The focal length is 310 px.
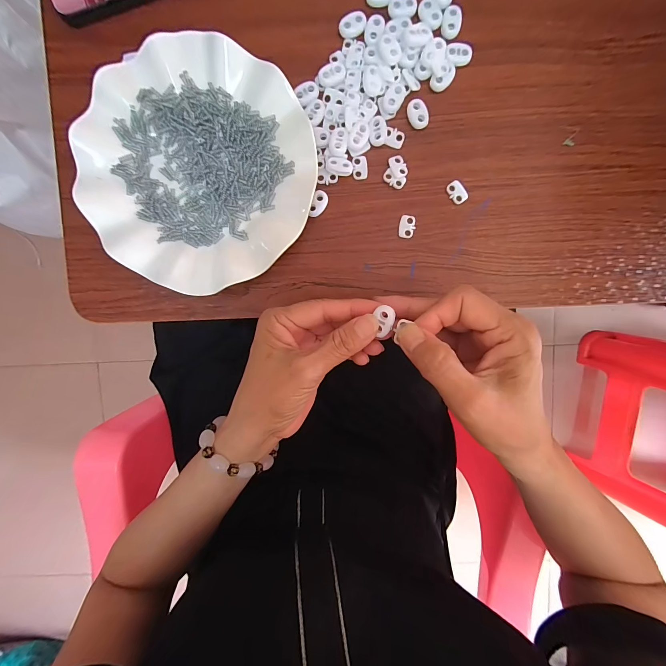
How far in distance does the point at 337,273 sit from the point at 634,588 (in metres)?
0.356

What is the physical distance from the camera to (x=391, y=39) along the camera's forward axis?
24.0cm

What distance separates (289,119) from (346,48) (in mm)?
80

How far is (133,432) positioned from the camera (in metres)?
0.329

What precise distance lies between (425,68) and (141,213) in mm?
260

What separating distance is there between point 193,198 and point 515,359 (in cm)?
26.9

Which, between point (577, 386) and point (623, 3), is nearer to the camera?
point (623, 3)

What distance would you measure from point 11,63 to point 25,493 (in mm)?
1527

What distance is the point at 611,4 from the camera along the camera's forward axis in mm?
251

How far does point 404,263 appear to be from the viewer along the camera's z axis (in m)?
0.266

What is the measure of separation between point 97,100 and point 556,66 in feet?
1.216

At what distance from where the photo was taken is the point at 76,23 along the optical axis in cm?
24.9

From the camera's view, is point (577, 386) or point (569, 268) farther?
point (577, 386)

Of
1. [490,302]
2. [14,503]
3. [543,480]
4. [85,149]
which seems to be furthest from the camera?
[14,503]

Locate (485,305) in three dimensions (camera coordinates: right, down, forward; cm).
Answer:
(9.2, -1.6, 18.5)

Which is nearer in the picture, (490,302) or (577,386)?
(490,302)

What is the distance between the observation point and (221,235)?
261 mm

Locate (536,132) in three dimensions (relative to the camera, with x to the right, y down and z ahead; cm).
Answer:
(17.2, -16.9, 25.8)

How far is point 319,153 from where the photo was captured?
0.847 ft

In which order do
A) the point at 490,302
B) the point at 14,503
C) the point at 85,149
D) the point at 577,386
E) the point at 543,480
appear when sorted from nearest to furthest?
1. the point at 490,302
2. the point at 543,480
3. the point at 85,149
4. the point at 577,386
5. the point at 14,503

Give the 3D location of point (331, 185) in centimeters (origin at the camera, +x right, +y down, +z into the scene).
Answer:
(-0.1, -12.5, 26.2)

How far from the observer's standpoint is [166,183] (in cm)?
25.8

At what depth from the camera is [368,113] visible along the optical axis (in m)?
0.253
